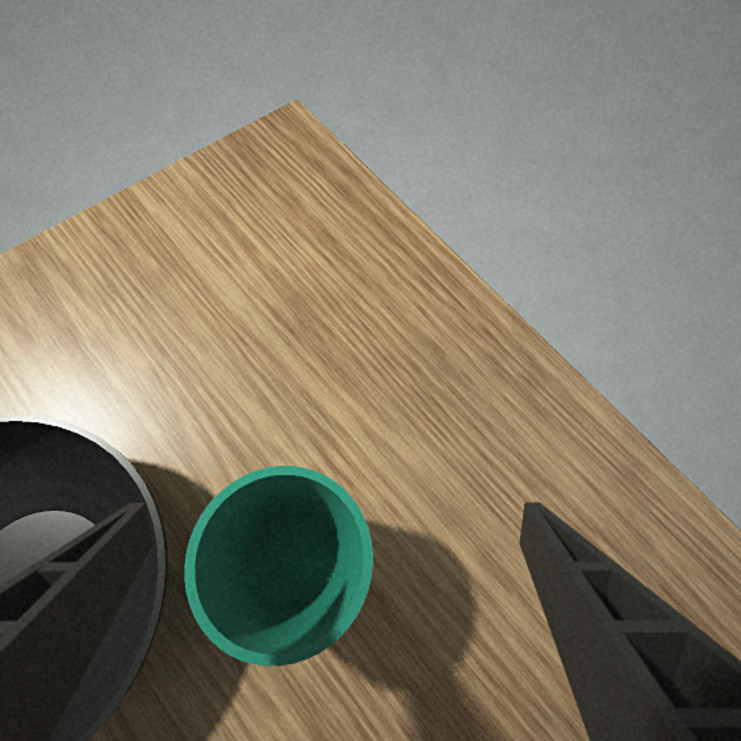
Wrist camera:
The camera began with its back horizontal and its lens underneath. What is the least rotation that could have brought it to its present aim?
21°

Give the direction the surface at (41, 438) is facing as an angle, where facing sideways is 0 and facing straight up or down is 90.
27°

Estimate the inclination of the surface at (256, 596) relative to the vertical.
8°

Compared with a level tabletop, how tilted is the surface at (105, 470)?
52°

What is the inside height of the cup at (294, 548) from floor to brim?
5 cm

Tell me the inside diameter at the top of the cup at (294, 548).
5 cm

